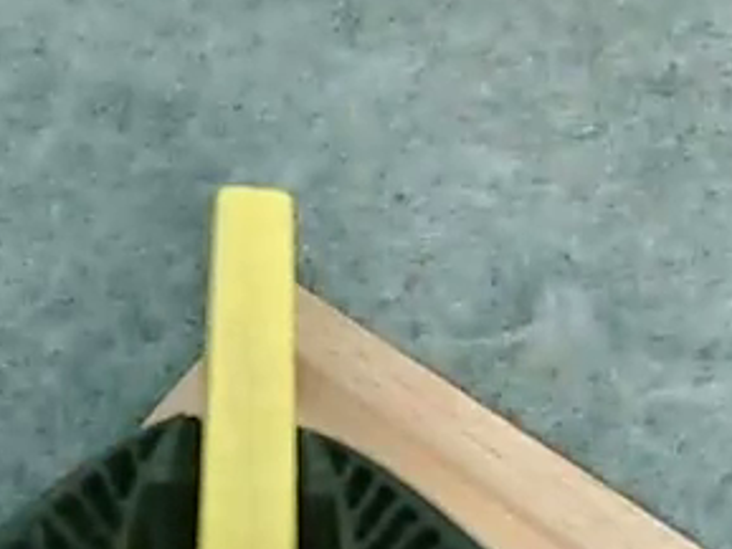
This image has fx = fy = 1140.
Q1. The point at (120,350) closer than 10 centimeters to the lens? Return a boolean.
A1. false

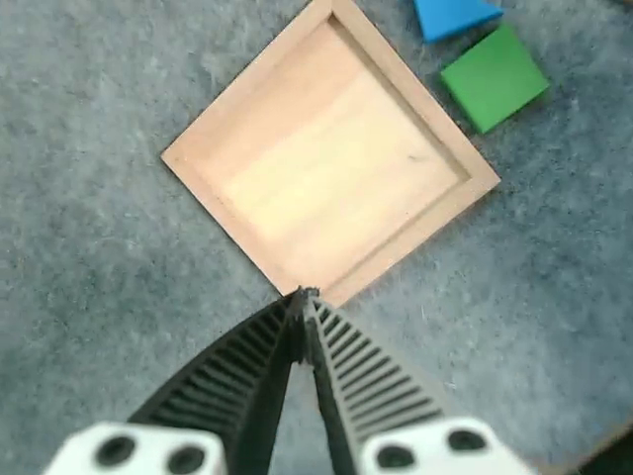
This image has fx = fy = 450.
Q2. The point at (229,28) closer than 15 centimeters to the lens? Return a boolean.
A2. false

